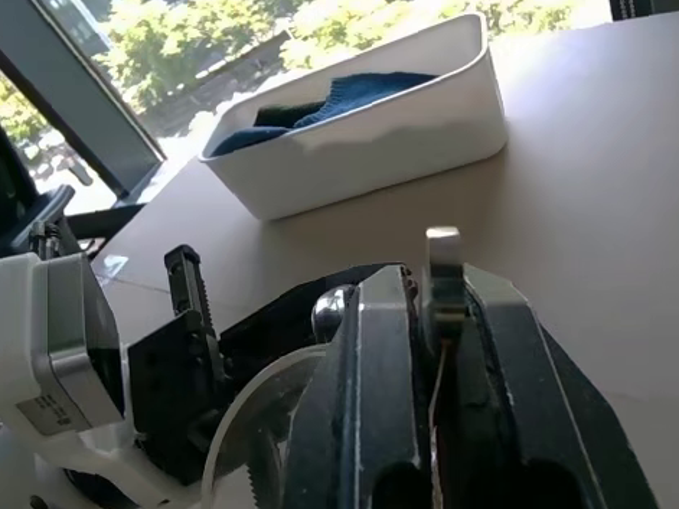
far object the spot at pixel x=482, y=302 vs the spot at pixel x=500, y=237	The spot at pixel x=500, y=237
camera depth of the spot at pixel x=427, y=28	19.6 inches
which nearer the spot at pixel x=90, y=364 or the spot at pixel x=542, y=374	The spot at pixel x=542, y=374
the spot at pixel x=336, y=74 z-depth	21.5 inches
the spot at pixel x=456, y=388 depth	2.6 inches
